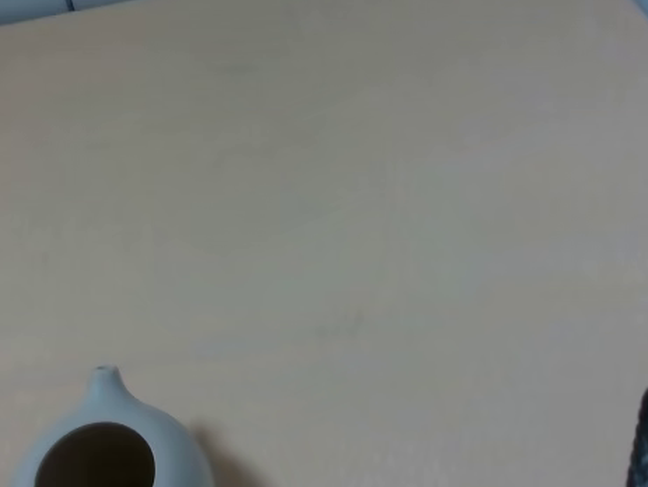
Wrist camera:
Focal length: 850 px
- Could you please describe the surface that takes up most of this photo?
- It is a plain, smooth, pale beige tabletop or similar flat surface.
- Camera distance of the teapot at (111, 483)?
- Roughly 378 millimeters.
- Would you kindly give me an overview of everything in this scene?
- A mostly bare, pale surface fills the view, with a rounded blue-grey vessel partly cut off at the lower left. The vessel has a narrow spout and a wide, dark round opening. Bluish areas show at the top corners, and a dark, textured object just enters the frame at the lower right.
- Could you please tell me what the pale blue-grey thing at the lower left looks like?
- A rounded, spouted vessel, like a small teapot
